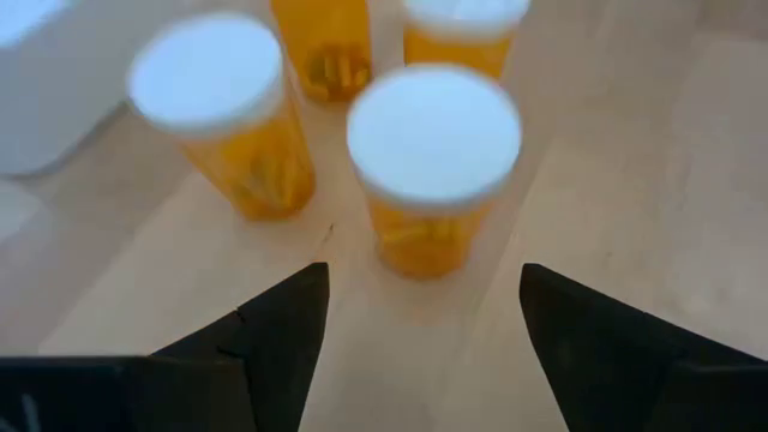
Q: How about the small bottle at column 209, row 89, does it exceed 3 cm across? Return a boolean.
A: true
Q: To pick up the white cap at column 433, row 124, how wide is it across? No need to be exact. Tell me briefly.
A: Maybe 5 cm.
